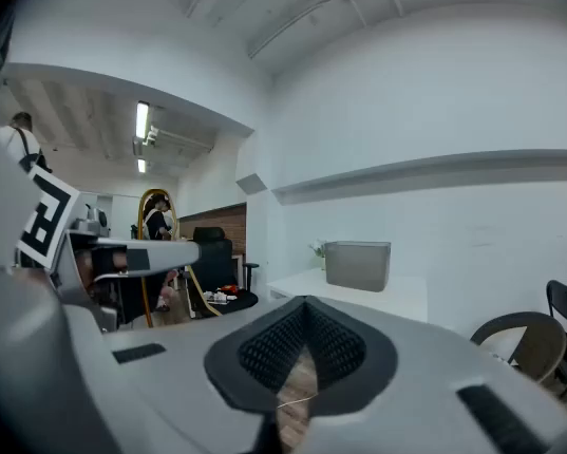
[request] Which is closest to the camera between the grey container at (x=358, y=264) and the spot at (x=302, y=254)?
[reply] The grey container at (x=358, y=264).
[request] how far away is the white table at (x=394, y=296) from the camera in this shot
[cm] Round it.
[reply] About 60 centimeters.
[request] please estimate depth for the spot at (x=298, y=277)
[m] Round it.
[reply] About 1.04 meters.
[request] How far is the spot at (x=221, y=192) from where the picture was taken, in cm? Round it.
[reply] About 257 centimeters.
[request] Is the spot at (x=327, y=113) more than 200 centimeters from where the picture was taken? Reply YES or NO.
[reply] NO.
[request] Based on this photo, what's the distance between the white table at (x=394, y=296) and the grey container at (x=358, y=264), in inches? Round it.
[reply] About 9 inches.
